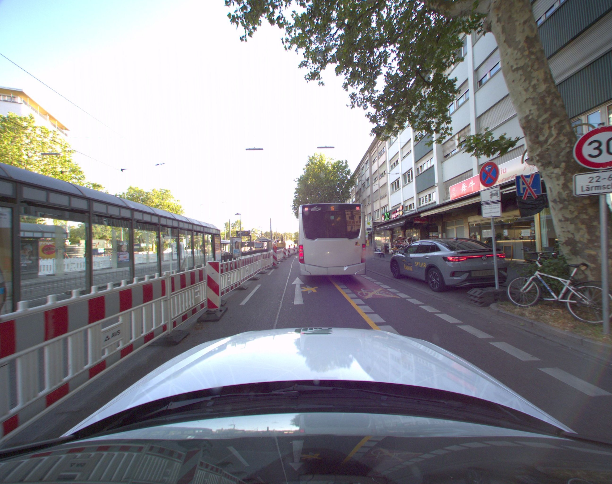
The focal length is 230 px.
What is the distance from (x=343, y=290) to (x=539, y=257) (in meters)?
4.76

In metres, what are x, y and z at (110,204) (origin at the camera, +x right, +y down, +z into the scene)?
(-5.09, -0.90, 5.83)

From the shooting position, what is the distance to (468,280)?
6.10 meters

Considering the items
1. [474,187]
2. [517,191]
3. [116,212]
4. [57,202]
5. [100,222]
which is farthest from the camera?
[474,187]

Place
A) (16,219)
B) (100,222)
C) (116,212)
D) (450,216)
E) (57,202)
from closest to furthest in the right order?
(16,219)
(57,202)
(116,212)
(100,222)
(450,216)

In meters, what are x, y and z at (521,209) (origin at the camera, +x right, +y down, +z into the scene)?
(6.06, -0.90, 6.57)

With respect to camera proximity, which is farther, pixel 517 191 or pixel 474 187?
pixel 474 187

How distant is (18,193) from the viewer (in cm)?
390

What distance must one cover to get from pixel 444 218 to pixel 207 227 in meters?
16.3

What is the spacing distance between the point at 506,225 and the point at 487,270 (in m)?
9.43

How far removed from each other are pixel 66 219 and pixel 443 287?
427 inches

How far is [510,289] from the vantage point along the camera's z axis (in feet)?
16.5

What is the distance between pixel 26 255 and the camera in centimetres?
397

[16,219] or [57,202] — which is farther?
[57,202]

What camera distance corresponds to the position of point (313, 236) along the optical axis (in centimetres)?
832

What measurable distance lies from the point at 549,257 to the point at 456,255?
75.4 inches

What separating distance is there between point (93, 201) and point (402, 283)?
9.45 meters

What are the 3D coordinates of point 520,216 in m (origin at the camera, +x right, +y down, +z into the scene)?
(6.07, -0.70, 6.60)

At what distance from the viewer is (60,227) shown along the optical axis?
180 inches

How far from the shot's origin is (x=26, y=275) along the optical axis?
397 centimetres

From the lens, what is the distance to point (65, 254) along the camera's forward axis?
4.77 meters

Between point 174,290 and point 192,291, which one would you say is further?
point 192,291

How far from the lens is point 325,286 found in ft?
26.8
